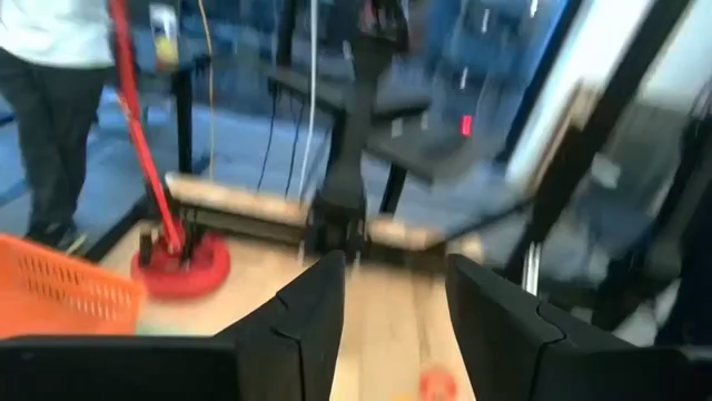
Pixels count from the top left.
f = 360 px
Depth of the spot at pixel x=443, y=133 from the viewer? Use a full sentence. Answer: The spot at pixel x=443, y=133 sits 113.3 centimeters from the camera.
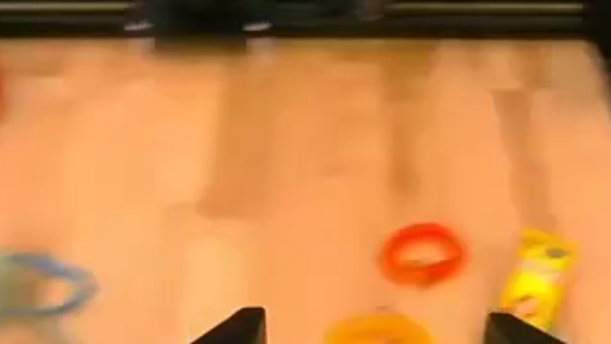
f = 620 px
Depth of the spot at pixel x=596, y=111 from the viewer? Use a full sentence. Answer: The spot at pixel x=596, y=111 sits 49.7 centimeters from the camera.
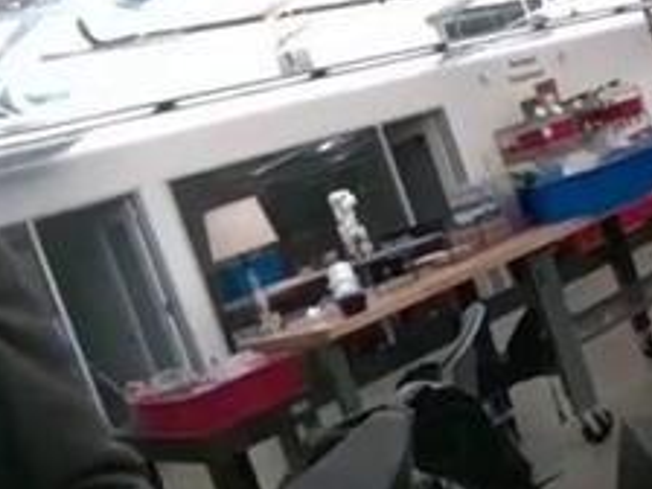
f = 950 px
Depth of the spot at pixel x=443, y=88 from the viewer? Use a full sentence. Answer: The spot at pixel x=443, y=88 sits 542.0 centimeters from the camera.
